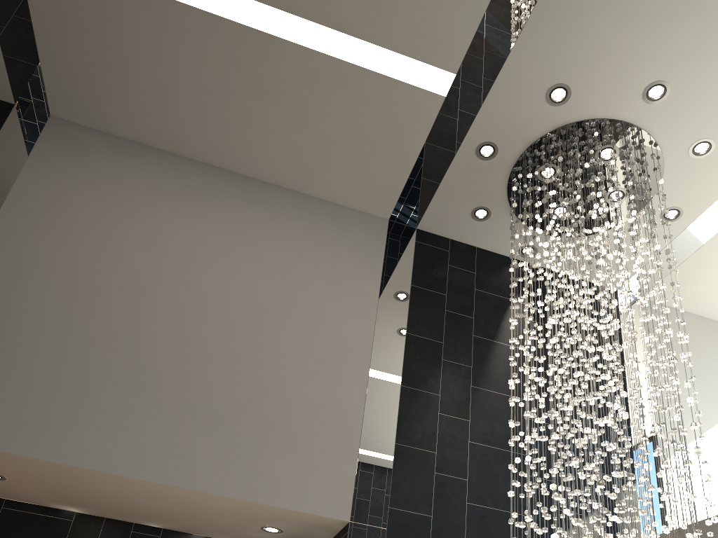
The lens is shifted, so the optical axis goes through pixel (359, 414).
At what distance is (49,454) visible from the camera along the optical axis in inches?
166

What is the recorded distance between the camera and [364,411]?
16.6 feet

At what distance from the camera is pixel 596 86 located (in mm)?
4596

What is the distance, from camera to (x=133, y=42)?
4718mm

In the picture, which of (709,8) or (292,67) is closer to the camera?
(709,8)

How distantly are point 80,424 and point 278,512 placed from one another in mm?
1574

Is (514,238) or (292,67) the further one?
(514,238)

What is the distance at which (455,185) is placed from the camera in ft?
18.3

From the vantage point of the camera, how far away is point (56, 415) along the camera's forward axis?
4332 mm

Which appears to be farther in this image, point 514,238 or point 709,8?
point 514,238

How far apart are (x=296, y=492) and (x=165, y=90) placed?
353 centimetres

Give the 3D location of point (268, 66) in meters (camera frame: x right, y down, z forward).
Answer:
(-0.72, -2.74, 4.76)

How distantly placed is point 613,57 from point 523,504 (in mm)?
3464

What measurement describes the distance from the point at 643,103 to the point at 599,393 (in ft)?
7.44

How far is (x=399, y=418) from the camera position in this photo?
16.8 feet

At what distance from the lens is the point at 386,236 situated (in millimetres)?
5949

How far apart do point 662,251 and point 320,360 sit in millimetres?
3633

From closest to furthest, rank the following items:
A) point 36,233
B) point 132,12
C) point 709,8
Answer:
point 709,8 → point 132,12 → point 36,233

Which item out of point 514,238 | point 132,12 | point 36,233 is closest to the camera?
point 132,12

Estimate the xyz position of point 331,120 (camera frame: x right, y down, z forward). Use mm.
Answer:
(-235, -2494, 5124)

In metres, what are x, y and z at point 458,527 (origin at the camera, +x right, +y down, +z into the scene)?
(0.80, 0.91, 4.85)

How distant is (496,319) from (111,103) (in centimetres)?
397

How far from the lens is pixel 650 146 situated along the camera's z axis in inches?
196
